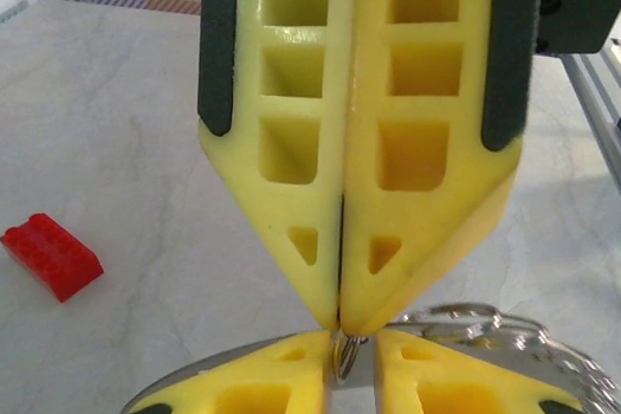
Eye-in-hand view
1. remaining fingertip advance to the small red toy block located at (41, 245)?
188 mm
2. Which way is the small red toy block located at (41, 245) from the fingertips, left or right, and how far?
left 204 mm
